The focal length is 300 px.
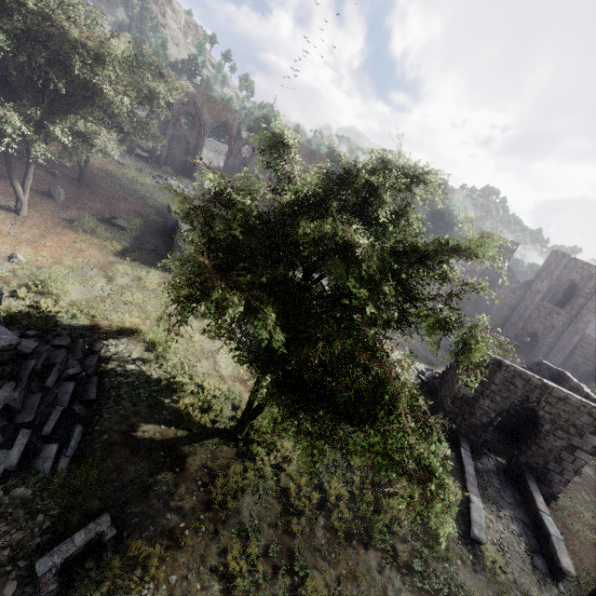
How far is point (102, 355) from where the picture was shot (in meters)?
10.8

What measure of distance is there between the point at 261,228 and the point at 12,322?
967 cm

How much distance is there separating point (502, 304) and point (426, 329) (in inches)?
1255

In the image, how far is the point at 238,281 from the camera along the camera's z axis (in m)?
5.44

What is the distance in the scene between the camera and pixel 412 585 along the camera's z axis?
874 centimetres

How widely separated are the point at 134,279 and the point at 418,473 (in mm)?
15209

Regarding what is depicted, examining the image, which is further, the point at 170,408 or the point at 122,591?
the point at 170,408

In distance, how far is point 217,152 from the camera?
52250mm

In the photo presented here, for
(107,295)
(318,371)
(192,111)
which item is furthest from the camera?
(192,111)

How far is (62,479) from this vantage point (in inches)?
281

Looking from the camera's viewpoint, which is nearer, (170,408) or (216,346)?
(170,408)

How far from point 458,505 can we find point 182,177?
38891 mm

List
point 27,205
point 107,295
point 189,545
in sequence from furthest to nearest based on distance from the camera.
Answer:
point 27,205 → point 107,295 → point 189,545

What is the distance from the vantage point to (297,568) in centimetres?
784

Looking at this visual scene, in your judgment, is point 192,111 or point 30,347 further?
point 192,111

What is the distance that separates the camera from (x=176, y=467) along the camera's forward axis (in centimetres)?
858

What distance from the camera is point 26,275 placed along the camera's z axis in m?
12.4

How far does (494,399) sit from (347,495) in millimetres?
9455

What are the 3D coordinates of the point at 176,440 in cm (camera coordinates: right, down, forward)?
(-378, 442, 927)

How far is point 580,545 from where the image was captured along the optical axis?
13.6m

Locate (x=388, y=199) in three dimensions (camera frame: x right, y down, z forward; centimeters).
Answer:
(179, -194, 589)

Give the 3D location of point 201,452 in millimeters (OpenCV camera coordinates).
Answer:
(-3027, 4841, 9359)

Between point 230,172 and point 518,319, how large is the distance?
38.6 meters
